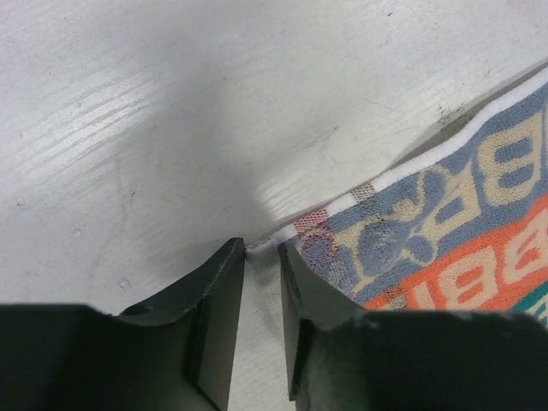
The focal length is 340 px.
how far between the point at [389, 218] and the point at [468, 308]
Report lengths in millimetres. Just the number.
88
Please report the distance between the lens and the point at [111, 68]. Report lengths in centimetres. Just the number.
11.9
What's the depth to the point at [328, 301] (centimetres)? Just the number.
8.2
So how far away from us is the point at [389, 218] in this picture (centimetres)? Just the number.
15.9
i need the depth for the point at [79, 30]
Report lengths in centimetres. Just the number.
11.3
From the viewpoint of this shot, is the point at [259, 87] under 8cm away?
no
